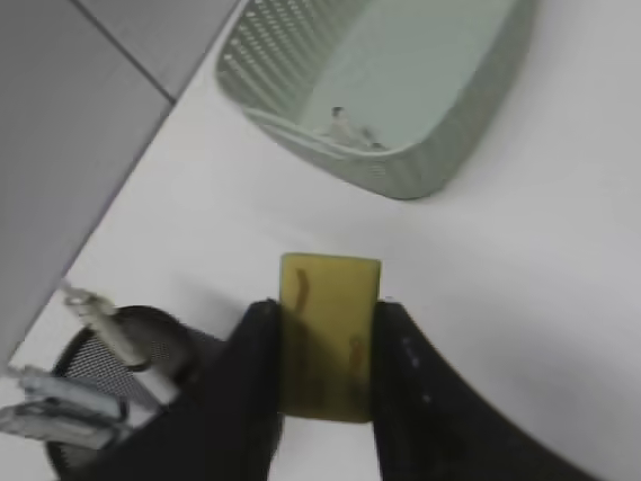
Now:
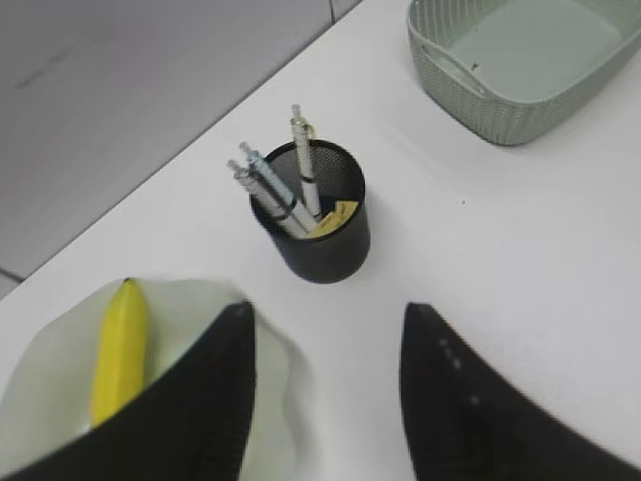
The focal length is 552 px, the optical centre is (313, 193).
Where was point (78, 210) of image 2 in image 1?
out of view
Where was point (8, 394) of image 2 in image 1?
out of view
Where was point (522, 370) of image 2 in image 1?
out of view
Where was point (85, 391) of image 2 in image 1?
out of view
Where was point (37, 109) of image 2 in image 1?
out of view
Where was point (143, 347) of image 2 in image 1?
out of view
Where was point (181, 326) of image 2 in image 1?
out of view
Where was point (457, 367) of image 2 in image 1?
on the gripper
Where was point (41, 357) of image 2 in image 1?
out of view
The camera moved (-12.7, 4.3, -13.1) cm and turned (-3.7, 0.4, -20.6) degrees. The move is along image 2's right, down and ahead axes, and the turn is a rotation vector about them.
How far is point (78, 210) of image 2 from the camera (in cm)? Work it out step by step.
Match in image 1: out of view, so can't triangulate
Estimated depth ≈ 49.2 cm
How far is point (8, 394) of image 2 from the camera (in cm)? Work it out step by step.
Match in image 1: out of view, so can't triangulate
Estimated depth ≈ 40.9 cm
